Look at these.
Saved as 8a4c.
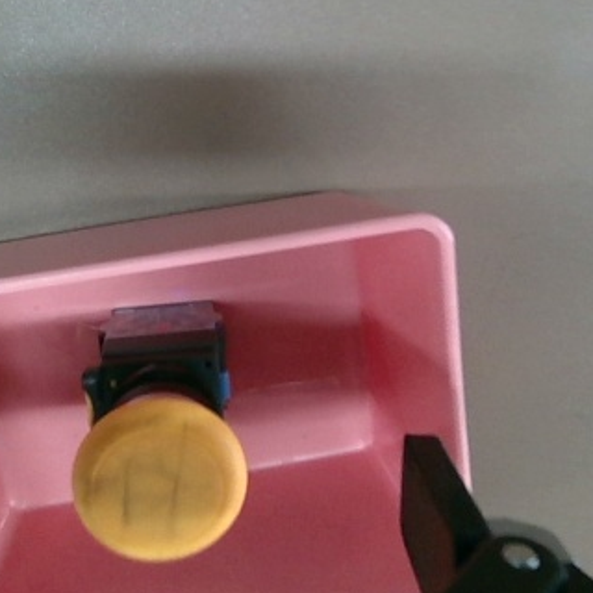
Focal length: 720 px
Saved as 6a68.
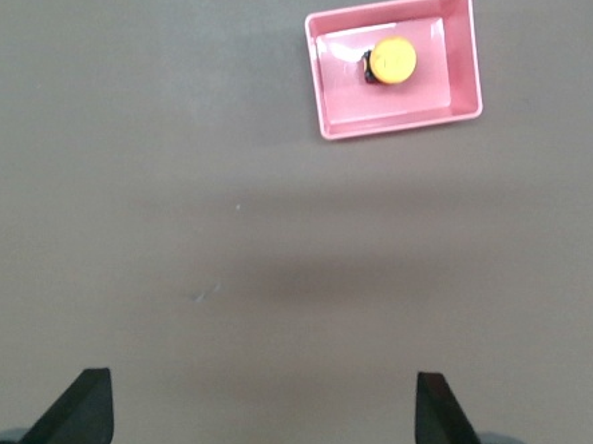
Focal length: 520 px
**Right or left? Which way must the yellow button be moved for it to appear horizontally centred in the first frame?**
Right.

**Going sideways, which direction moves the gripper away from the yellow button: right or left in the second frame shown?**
Left.

